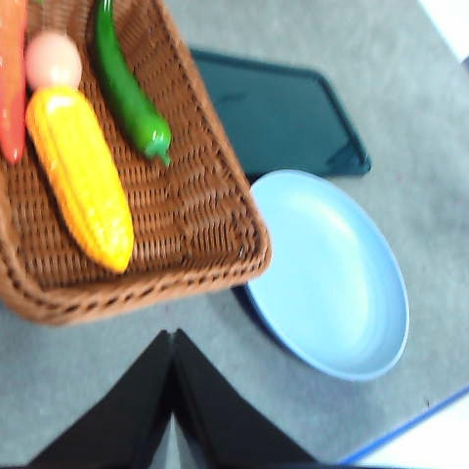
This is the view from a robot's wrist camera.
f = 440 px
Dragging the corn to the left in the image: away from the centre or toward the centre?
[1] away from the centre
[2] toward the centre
1
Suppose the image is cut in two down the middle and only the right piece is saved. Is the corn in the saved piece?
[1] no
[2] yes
1
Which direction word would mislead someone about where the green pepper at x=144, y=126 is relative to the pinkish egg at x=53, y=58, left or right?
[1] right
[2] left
2
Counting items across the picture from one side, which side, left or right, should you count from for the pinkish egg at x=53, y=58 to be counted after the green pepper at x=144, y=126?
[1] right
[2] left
1
